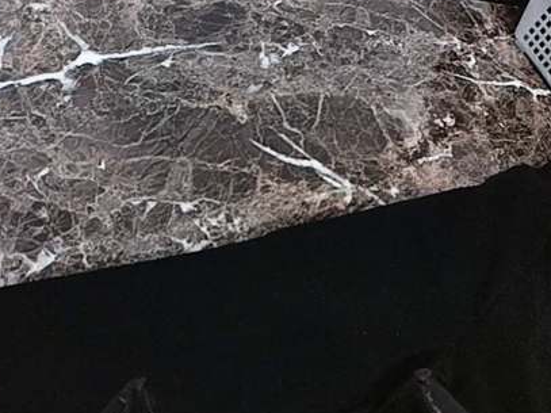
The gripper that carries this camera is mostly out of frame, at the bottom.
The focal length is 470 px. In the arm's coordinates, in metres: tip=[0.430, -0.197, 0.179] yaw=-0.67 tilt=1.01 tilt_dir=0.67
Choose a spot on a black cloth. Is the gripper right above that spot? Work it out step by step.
Black cloth: pixel (294, 313)
Where the gripper would land: (176, 402)
Offset right in the picture ≈ 0.068 m
Offset up in the picture ≈ 0.056 m
Picture right, in the arm's axes = (cos(yaw), sin(yaw)) = (cos(-0.67), sin(-0.67)) = (0.784, -0.621)
Picture up, in the arm's axes = (-sin(yaw), cos(yaw)) = (0.621, 0.784)
Move = offset right × picture right + offset up × picture up = 0.068 × (0.784, -0.621) + 0.056 × (0.621, 0.784) = (0.088, 0.002) m
New position = tip + move = (0.430, -0.197) + (0.088, 0.002) = (0.518, -0.195) m
Length of the move = √(0.088² + 0.002²) = 0.088 m
Lined up (within 0.02 m)? 0.088 ≥ 0.02, so no
